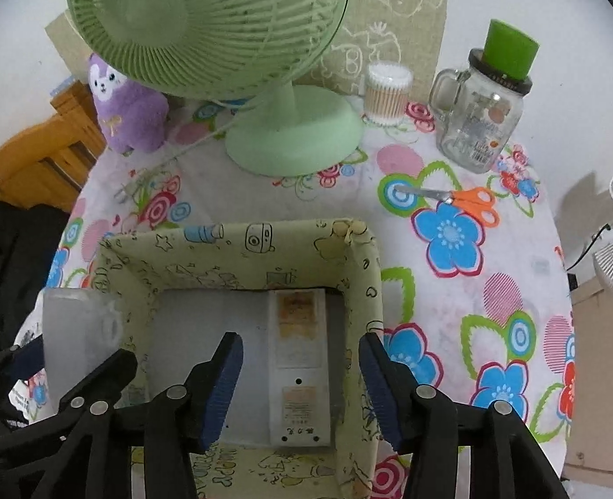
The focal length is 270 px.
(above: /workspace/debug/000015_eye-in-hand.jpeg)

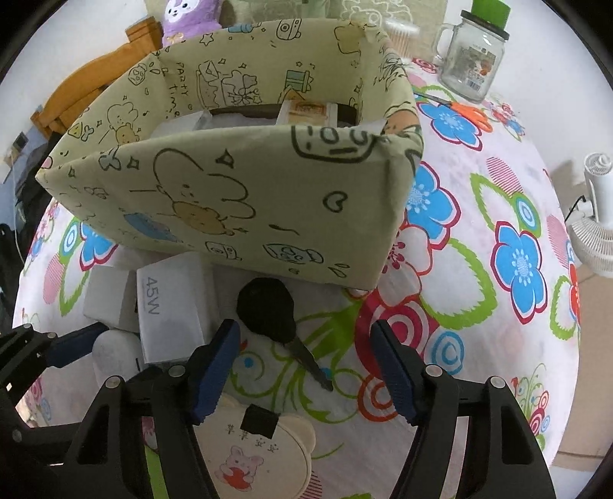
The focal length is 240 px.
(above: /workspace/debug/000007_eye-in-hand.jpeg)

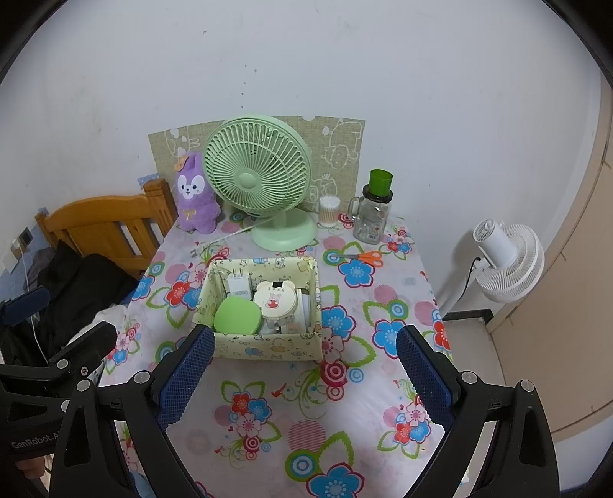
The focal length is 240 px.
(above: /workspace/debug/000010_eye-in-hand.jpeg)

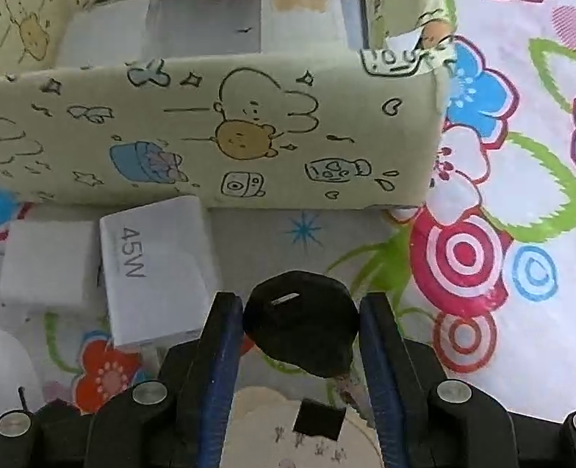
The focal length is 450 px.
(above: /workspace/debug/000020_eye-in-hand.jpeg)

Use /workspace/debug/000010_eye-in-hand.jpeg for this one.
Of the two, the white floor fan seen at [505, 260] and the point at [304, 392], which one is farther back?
white floor fan seen at [505, 260]
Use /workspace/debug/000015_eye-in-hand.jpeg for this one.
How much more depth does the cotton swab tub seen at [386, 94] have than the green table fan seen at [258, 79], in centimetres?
11.0
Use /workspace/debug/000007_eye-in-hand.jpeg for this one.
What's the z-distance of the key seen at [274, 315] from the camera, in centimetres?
12.5
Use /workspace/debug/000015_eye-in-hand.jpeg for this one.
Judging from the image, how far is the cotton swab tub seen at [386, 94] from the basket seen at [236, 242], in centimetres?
25.9
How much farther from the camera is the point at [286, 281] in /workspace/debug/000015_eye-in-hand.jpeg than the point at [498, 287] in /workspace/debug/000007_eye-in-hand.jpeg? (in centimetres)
7.3
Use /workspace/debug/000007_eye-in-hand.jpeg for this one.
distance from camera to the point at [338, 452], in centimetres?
9.9
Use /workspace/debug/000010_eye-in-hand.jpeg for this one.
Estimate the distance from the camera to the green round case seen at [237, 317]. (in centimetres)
37.1
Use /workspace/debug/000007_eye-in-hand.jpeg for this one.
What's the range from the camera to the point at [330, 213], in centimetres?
5.8
